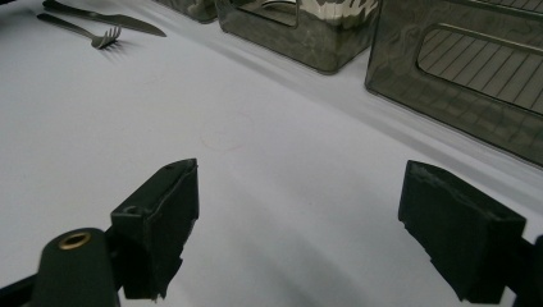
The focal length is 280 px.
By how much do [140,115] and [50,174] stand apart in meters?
0.07

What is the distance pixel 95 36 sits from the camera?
317 mm

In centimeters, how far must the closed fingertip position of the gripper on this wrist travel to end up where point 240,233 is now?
5.7

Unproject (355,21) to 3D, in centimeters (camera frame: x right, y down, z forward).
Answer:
(6.4, -10.1, 21.1)

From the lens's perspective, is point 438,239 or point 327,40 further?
point 327,40

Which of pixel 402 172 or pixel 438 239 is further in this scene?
pixel 402 172

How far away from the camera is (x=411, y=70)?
17.8 cm

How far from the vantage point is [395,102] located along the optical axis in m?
0.20

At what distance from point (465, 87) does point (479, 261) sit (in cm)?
13.2

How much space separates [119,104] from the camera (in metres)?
0.23

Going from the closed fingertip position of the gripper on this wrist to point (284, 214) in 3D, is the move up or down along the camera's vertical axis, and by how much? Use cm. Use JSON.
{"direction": "down", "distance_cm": 2.7}

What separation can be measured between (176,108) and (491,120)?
0.21 m

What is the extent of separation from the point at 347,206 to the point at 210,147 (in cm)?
9.8

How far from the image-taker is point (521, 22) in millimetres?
128

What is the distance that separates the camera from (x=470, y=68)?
21.9 centimetres

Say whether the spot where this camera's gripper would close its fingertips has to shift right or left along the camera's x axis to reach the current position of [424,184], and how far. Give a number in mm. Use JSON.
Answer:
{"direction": "right", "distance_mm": 38}

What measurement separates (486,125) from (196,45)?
10.09 inches

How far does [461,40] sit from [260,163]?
219 millimetres

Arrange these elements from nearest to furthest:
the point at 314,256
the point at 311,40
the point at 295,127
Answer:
the point at 314,256 → the point at 295,127 → the point at 311,40

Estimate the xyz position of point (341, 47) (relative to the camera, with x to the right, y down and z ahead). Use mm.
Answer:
(55, -82, 217)

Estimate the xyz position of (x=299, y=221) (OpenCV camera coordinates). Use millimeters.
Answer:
(15, 37, 149)

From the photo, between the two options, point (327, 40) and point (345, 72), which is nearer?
point (327, 40)

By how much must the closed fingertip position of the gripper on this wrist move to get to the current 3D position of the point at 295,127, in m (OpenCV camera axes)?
(0.008, -0.025, 0.083)

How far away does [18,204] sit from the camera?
177mm

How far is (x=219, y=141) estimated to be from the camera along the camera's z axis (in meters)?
0.19

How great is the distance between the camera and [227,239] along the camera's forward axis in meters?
0.15

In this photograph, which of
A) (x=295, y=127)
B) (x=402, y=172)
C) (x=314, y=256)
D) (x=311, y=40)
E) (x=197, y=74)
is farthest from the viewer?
(x=197, y=74)
